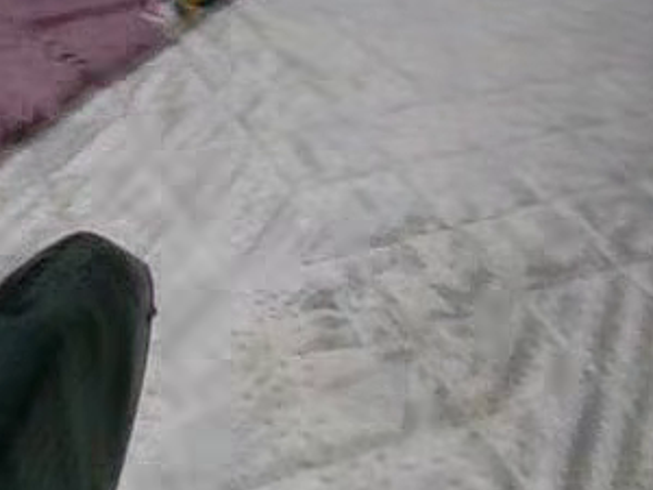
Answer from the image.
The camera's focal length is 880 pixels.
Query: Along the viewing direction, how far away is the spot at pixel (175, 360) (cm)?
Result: Around 59.1 cm.
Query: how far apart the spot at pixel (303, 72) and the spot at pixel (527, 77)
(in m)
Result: About 0.230 m apart.
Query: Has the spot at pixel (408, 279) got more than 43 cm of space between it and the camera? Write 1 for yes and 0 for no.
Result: 1
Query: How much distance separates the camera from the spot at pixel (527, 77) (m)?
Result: It's roughly 0.904 m from the lens.
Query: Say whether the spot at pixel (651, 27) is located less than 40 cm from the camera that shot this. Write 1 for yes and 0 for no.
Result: 0
